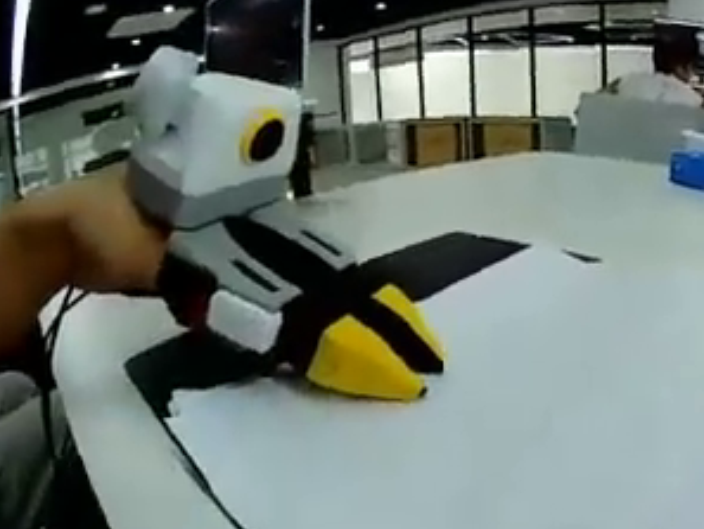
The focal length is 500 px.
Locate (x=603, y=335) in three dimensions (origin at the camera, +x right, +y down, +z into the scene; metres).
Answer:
(0.130, 0.034, 0.234)

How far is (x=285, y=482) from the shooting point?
0.165m

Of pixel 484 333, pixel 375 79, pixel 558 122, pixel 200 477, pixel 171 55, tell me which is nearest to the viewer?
pixel 200 477

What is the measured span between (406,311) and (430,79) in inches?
251.64

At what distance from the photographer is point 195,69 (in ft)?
0.708

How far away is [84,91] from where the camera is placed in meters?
5.322

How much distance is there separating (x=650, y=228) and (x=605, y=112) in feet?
2.969

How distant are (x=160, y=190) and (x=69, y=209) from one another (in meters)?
0.058

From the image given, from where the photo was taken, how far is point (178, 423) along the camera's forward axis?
0.689 ft

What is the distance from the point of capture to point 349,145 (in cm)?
613.6

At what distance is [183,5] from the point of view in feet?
15.950

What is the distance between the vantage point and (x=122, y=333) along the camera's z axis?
0.362 m

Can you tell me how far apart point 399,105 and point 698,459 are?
6583 mm

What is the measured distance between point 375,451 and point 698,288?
0.257 m

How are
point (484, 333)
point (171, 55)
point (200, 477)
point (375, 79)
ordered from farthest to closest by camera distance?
1. point (375, 79)
2. point (484, 333)
3. point (171, 55)
4. point (200, 477)

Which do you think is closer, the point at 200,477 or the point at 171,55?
the point at 200,477

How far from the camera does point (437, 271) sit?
0.373 meters

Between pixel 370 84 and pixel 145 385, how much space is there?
653.8 centimetres

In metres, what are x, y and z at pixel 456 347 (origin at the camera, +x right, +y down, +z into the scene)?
(0.052, 0.041, 0.244)

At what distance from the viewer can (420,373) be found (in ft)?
0.737

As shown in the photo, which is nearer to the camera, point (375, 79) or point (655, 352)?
point (655, 352)

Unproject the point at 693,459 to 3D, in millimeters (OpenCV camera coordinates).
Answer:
(117, 63, 133)

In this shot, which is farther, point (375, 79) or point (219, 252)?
point (375, 79)
